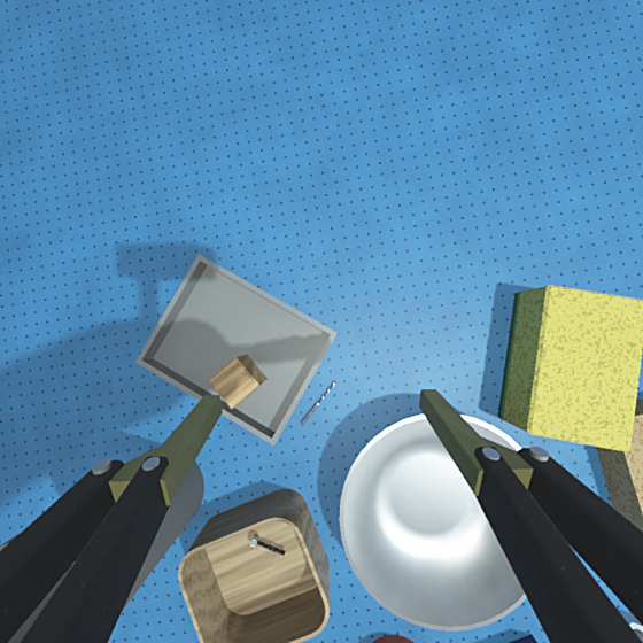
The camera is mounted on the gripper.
Need to know the nearer one: the bowl at (425, 532) or the sponge at (573, 365). Format: JSON
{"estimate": "sponge"}
How much extra depth does the tray at (230, 330) have over the cube at (238, 380) in cm? Format: JSON
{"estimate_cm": 3}
From this vantage point, how far off is the bolt at (265, 545) in cm? Format: JSON
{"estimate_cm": 21}
Measure the bowl at (425, 532) to the cube at (238, 380), straight line. In cm, please. Format: JSON
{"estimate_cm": 20}
the spot at pixel (212, 64) further from lens than the spot at pixel (234, 630)
Format: JSON
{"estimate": true}
In this photo, does the spot at pixel (212, 142) lie less than 10 cm from the point the shot was taken from? Format: JSON
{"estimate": false}
how far the sponge at (573, 365) from the spot at pixel (212, 64)
In cm, please. Format: JSON
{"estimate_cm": 41}
Let me know the depth of the spot at pixel (381, 105). In cm, please. Format: JSON
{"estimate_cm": 24}
